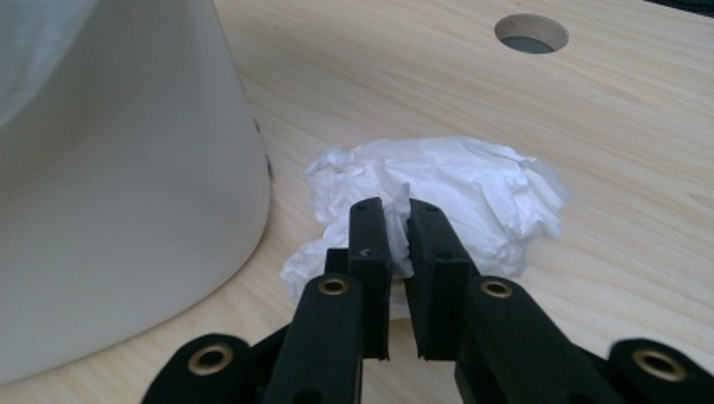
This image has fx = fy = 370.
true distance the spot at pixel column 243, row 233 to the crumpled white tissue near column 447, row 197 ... 8.3cm
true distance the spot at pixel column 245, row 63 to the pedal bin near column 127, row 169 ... 18.2cm
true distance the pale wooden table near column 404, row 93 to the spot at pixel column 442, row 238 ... 16.1cm
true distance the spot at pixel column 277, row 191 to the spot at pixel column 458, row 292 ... 13.2cm
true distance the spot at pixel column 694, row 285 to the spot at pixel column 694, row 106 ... 11.6cm
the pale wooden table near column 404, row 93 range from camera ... 22.6cm
